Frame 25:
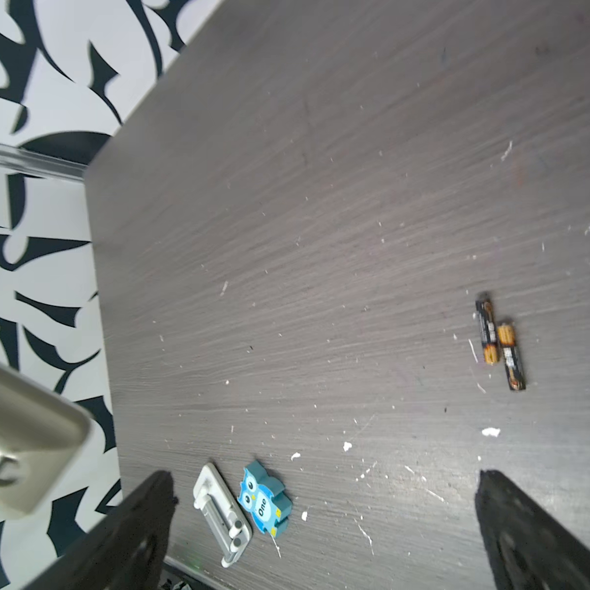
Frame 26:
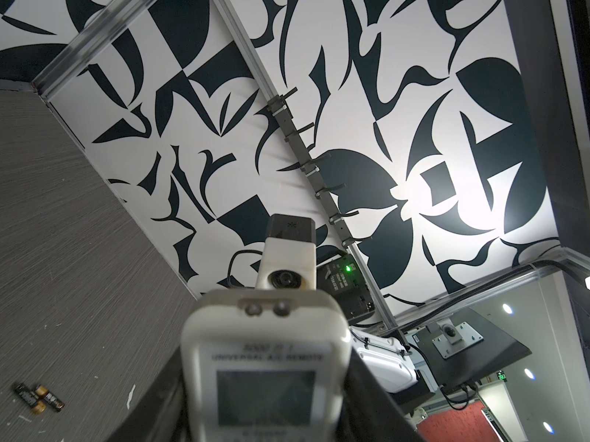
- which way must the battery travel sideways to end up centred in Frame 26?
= right
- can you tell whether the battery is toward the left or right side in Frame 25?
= right
